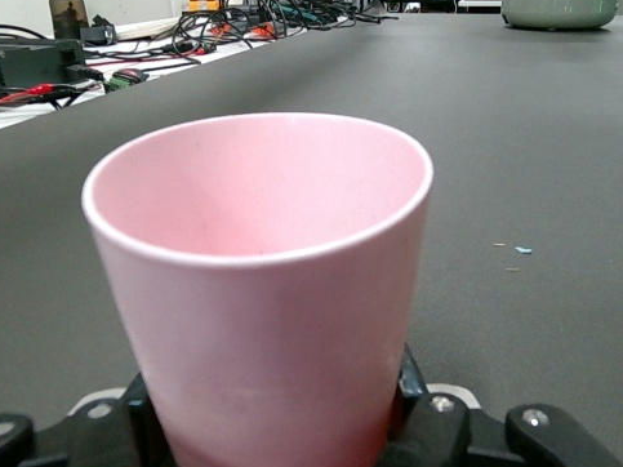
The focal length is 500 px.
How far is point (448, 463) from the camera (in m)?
0.089
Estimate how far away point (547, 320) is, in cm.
18.2
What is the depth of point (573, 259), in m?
0.219
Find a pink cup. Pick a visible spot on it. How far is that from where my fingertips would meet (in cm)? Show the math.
Where the fingertips would meet: at (287, 381), depth ≈ 16.4 cm
Pink cup: at (258, 235), depth ≈ 14.5 cm
Forward = object depth − fingertip depth = 14.5 − 16.4 = -1.9 cm
Right of the fingertips ≈ -0.7 cm
Down from the fingertips ≈ -5.0 cm
Straight-line distance = √(forward² + right² + down²) = √((-1.9)² + (-0.7)² + (-5.0)²) = 5.4 cm
